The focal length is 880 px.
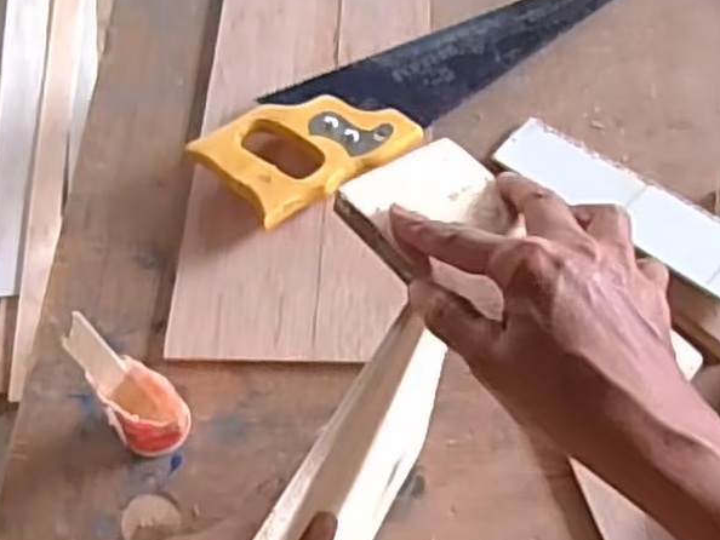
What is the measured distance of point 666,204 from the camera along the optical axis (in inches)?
24.37

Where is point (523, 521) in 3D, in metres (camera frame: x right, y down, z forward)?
(0.099, 0.150, 0.546)

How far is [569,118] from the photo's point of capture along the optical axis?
688 mm

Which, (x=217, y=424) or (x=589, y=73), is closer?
(x=217, y=424)

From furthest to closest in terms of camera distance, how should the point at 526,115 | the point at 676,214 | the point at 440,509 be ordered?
1. the point at 526,115
2. the point at 676,214
3. the point at 440,509

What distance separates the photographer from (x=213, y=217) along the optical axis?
0.640 metres

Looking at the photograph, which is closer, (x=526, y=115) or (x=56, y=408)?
(x=56, y=408)

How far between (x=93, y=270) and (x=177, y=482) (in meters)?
0.167

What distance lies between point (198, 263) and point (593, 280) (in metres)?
0.370

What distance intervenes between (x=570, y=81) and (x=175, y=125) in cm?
32.0

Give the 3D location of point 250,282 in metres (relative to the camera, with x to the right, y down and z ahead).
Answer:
(-0.076, 0.007, 0.619)

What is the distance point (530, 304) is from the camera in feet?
1.008

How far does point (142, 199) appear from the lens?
0.660 metres

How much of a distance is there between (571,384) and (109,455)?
0.368m

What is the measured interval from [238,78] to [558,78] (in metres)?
0.262

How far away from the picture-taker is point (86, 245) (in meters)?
0.641

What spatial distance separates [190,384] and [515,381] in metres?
0.328

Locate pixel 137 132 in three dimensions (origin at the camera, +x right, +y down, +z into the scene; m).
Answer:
(-0.175, -0.110, 0.685)

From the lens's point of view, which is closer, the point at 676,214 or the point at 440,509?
the point at 440,509

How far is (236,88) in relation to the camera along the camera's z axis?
0.703m

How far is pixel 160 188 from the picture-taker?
2.183 ft

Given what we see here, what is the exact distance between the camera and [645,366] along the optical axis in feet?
0.991

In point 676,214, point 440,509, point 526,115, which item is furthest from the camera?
point 526,115
